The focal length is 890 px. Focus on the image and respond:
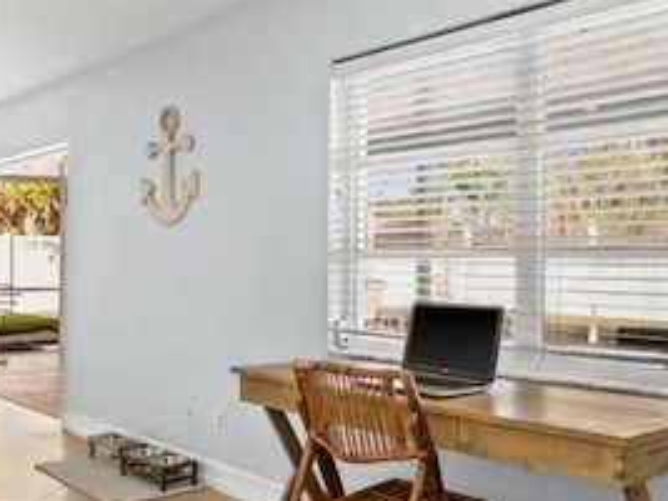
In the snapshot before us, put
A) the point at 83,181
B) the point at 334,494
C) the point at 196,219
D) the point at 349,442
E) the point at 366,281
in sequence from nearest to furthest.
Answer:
the point at 349,442, the point at 334,494, the point at 366,281, the point at 196,219, the point at 83,181

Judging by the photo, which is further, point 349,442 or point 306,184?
point 306,184

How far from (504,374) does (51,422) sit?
4064 millimetres

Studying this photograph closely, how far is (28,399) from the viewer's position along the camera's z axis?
281 inches

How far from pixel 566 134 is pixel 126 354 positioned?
3.31 m

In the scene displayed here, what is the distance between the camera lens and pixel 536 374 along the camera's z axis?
3.09 meters

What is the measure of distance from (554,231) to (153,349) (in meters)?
2.81

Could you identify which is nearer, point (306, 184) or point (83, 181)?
point (306, 184)

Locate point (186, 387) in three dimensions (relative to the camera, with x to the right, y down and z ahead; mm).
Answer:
(-798, 738, 4822)

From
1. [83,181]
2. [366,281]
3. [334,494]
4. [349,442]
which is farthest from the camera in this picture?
[83,181]

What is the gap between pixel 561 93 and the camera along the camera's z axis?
3.04 m

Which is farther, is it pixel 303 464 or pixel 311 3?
pixel 311 3

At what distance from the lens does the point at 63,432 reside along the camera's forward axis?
5875mm

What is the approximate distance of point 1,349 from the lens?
11.1 m

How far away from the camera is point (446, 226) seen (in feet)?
11.3

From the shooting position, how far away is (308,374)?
2683 mm

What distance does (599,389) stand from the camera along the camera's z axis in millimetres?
2888

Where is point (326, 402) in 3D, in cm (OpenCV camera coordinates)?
(-2, 46, 269)

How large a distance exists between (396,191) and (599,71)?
101 cm

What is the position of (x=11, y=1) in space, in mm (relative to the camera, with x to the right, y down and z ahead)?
(-1606, -1238, 4441)

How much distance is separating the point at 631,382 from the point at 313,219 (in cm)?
165

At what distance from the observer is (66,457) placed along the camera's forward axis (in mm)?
5147

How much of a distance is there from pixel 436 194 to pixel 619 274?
840 mm
